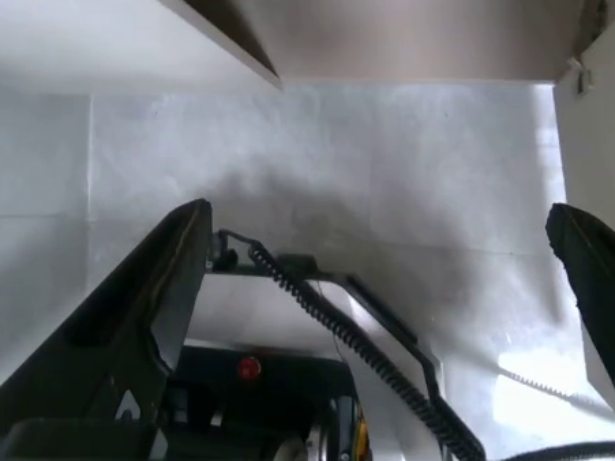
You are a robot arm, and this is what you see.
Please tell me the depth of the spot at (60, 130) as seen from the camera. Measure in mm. About 845 millimetres from the camera.
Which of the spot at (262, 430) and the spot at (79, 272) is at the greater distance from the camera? The spot at (79, 272) is more distant.
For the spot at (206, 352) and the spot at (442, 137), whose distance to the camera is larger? The spot at (442, 137), by depth.
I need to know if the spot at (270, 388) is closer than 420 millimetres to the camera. No.
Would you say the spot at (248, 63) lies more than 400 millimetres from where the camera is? Yes.
